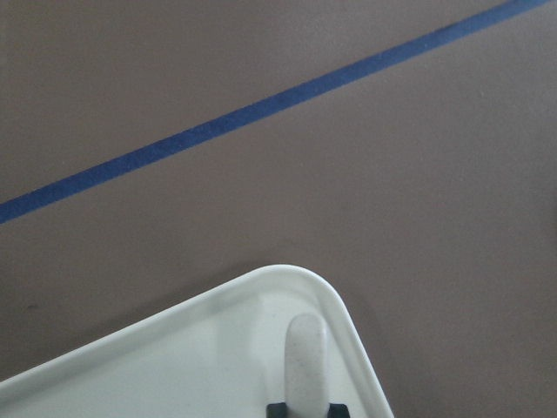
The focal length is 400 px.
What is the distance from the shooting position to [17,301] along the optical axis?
0.199 meters

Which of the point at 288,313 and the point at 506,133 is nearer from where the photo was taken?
the point at 288,313

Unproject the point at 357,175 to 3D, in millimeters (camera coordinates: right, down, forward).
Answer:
(42, -19, 219)

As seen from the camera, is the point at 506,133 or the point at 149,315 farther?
the point at 506,133

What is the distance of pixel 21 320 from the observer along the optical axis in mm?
197

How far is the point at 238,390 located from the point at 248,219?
0.275 ft

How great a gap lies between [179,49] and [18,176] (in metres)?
0.110

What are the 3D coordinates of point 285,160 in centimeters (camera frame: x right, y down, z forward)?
(0.4, -2.7, 21.9)

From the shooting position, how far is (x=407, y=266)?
0.211m

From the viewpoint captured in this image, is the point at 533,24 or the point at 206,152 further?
the point at 533,24

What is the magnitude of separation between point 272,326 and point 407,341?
6.9cm

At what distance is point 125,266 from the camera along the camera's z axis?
20.4 cm

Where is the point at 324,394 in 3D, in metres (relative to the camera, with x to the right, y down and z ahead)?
(0.018, 0.071, 0.158)

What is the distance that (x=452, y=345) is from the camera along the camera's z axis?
0.672 feet

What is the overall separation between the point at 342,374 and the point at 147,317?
0.327 feet

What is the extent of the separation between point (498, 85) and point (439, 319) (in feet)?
0.451

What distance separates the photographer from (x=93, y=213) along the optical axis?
0.209 meters

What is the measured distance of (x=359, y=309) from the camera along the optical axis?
206 mm

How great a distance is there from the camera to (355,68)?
0.757 ft

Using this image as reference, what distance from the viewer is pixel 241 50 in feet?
0.753

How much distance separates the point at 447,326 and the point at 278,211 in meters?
0.105
